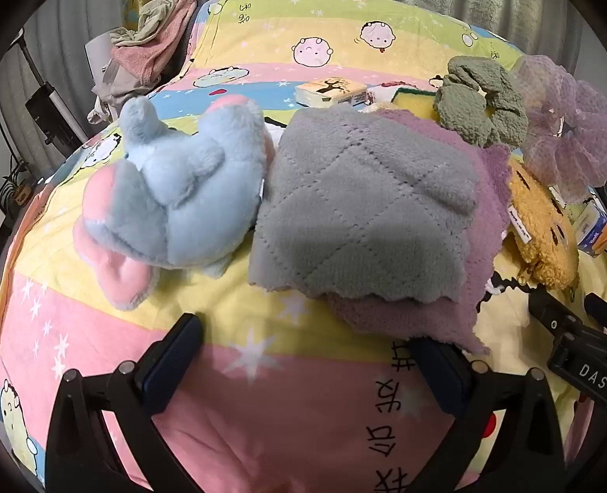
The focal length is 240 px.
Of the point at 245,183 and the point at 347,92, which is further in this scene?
the point at 347,92

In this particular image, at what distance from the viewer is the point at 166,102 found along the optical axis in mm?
264

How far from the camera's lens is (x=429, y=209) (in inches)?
3.39

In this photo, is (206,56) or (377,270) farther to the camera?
(206,56)

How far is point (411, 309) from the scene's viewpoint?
0.302 feet

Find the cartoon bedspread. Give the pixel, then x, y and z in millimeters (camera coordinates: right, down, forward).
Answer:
[304, 383], at (0, 56, 87)

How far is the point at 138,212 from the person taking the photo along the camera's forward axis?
0.07m

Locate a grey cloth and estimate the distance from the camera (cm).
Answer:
[363, 210], 9.0 cm

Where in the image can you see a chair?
[147,43]

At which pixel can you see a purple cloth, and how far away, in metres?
(484, 210), 0.099 metres

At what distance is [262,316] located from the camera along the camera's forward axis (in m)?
0.10

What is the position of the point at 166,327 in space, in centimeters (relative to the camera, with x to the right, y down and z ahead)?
(-6.6, 3.9, 9.8)

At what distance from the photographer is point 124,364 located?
0.206ft

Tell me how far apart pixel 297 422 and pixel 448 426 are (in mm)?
68

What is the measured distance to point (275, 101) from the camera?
24.4cm

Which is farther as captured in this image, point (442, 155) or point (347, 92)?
point (347, 92)

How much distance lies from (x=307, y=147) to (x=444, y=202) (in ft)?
0.20

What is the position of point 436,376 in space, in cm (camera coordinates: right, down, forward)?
(5.1, 5.0, 7.1)

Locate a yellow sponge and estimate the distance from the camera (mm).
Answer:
[414,101], 139 mm

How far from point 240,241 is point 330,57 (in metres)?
0.44

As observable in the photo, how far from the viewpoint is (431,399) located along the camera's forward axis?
0.08 m

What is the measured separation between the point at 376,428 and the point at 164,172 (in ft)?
0.42
